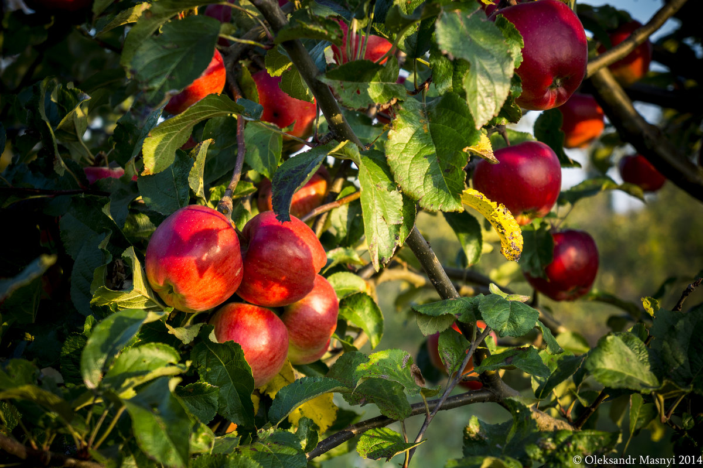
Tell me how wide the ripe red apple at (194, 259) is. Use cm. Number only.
7.3
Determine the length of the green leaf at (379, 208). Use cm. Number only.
6.7
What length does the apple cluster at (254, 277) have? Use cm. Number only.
15.4
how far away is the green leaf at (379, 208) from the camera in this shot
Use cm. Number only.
34.9
